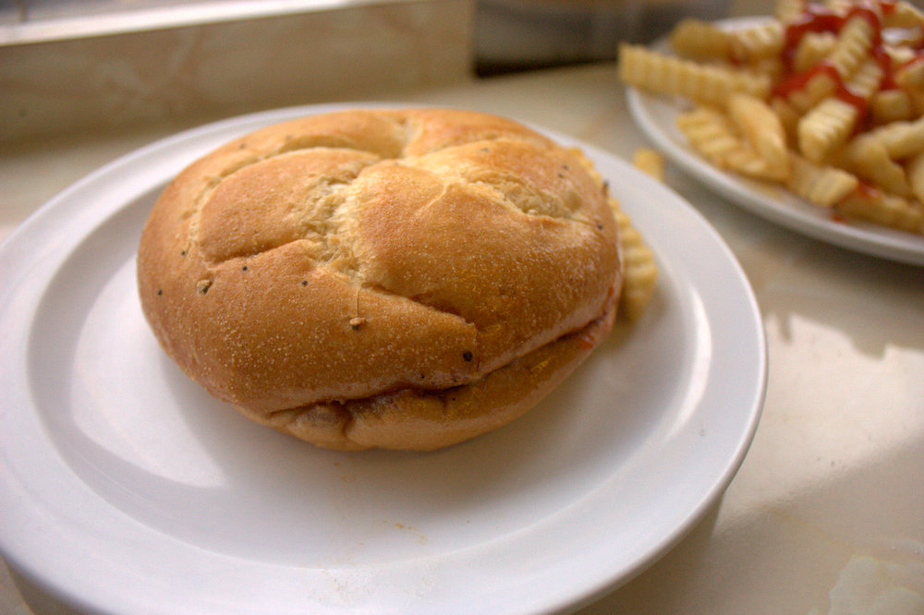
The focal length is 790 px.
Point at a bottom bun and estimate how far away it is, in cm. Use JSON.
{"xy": [443, 403], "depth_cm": 17.6}
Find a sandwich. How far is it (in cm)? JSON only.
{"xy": [384, 274], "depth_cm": 17.5}
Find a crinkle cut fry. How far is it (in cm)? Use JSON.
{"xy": [686, 76], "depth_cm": 30.3}
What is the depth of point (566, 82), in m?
0.377
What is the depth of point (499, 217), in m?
0.185
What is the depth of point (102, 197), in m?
0.239
